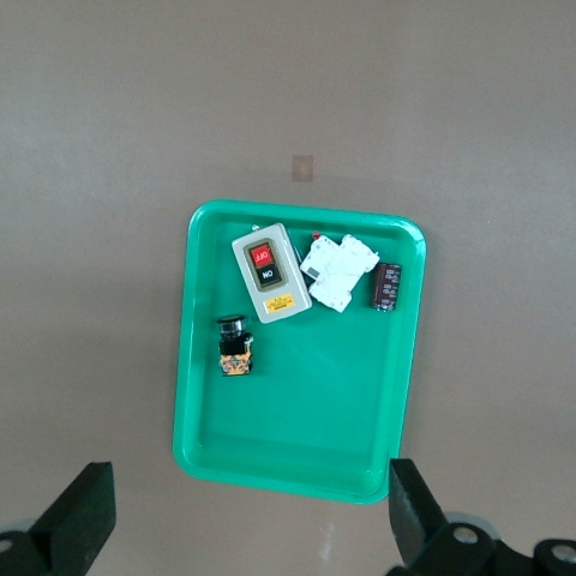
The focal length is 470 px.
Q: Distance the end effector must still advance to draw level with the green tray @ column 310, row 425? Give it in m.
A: Around 0.385 m forward.
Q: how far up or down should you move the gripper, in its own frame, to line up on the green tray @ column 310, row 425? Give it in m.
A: Go 0.131 m down.
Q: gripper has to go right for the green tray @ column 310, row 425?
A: yes
